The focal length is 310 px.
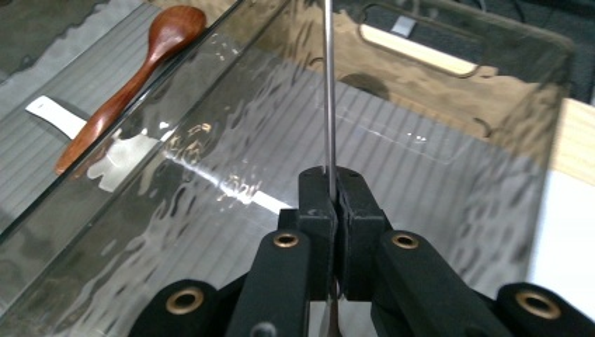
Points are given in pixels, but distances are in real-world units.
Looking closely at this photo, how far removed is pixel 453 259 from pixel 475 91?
0.114 metres

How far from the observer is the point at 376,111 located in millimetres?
231

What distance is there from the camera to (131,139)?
5.77 inches

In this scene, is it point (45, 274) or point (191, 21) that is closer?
point (45, 274)

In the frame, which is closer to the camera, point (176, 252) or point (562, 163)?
point (176, 252)

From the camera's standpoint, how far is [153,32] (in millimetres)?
247

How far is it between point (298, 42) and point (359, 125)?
0.074 metres

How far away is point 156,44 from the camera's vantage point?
243mm

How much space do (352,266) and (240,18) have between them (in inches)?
6.24

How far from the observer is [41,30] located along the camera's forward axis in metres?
0.225

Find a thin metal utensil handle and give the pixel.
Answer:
[327,106]

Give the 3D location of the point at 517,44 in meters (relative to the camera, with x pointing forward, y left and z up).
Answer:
(0.172, -0.125, 0.071)

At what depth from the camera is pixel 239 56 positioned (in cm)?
15.9

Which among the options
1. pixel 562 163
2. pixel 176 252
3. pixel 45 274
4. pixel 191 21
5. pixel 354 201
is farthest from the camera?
pixel 191 21

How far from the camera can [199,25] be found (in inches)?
10.13

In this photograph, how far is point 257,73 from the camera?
18.2 centimetres

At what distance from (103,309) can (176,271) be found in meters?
0.039

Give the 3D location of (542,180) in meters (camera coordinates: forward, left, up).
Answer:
(0.125, -0.102, -0.005)
